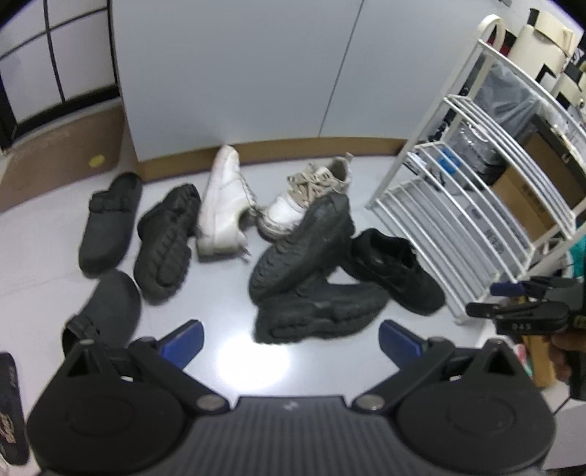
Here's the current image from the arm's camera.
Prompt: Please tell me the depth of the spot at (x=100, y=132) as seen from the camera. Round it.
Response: 71 cm

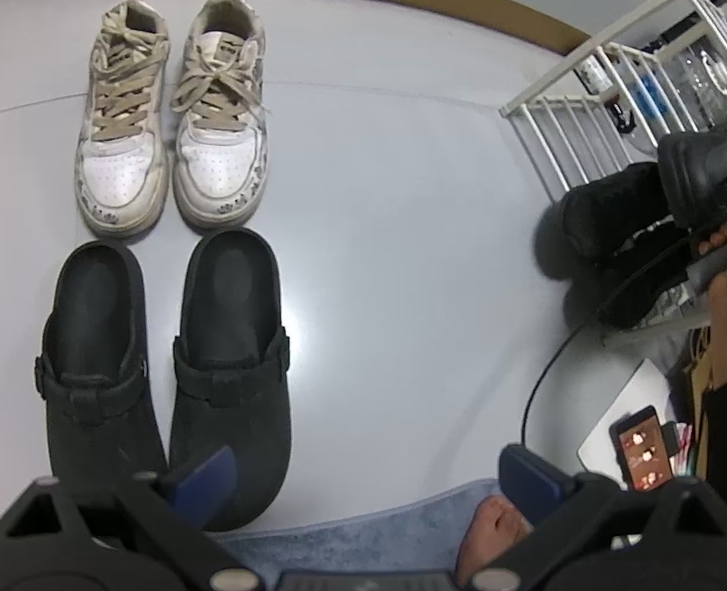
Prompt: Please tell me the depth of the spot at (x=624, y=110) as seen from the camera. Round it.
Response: 79 cm

